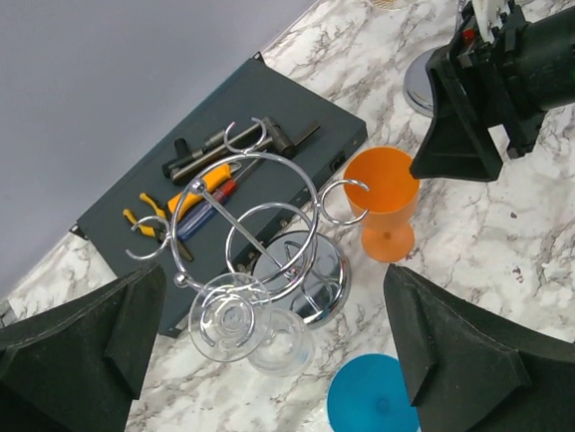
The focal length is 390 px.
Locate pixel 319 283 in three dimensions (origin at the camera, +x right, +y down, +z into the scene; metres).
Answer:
(0.044, 0.094, 0.542)

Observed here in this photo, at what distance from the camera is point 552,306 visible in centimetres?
46.8

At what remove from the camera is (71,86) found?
61.1cm

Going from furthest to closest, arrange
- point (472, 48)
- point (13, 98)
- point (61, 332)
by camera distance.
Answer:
point (13, 98) > point (472, 48) > point (61, 332)

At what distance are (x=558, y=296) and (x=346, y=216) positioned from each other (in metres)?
0.292

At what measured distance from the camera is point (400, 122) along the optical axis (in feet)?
2.117

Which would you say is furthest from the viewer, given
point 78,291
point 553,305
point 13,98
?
point 78,291

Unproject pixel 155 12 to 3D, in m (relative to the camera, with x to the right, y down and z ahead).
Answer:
(-0.213, -0.329, 0.636)

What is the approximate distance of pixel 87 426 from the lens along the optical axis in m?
0.093

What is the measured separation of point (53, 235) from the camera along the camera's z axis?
28.73 inches

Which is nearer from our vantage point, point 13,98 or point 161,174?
point 13,98

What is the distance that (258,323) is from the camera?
30.3cm

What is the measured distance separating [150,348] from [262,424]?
0.429 metres

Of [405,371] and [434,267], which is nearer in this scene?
[405,371]

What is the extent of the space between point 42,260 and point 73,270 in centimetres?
8.6

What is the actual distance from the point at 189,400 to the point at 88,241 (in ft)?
1.177

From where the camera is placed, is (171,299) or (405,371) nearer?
(405,371)

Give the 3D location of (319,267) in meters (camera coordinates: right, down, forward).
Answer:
(0.045, 0.073, 0.551)

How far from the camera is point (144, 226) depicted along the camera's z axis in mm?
623

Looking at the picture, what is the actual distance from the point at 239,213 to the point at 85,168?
0.317 m

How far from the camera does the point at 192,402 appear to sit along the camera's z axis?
53.7cm

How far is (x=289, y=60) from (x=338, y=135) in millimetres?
259

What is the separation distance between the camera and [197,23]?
0.694m
